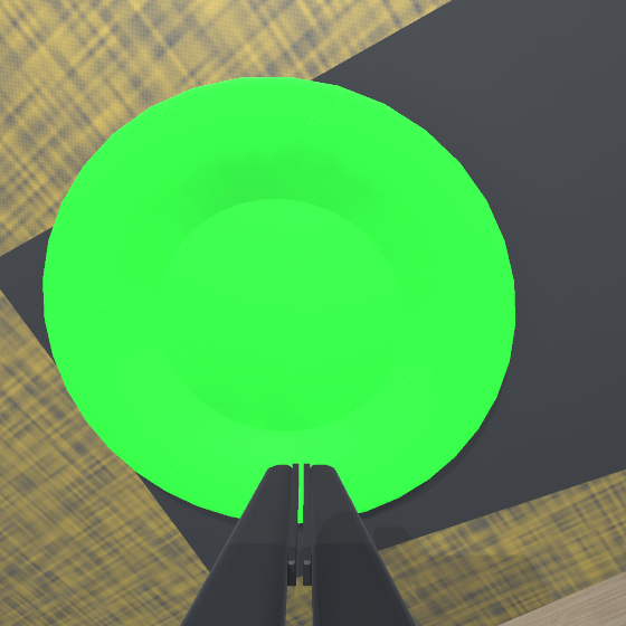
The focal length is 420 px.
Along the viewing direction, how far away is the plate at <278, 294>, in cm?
The plate at <278, 294> sits about 20.7 cm away.
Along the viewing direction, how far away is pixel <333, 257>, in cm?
Pixel <333, 257> sits about 20.0 cm away.
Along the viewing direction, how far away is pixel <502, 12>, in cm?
Pixel <502, 12> sits about 16.9 cm away.
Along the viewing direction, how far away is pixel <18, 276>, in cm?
Pixel <18, 276> sits about 21.5 cm away.
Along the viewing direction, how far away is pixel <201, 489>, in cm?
Pixel <201, 489> sits about 22.9 cm away.
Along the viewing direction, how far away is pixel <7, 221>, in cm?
Pixel <7, 221> sits about 20.8 cm away.
